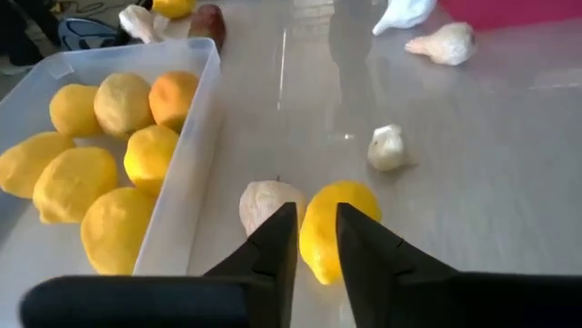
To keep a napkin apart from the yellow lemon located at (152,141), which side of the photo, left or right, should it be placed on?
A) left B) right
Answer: B
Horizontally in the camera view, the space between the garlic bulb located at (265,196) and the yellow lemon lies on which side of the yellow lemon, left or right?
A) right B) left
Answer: A
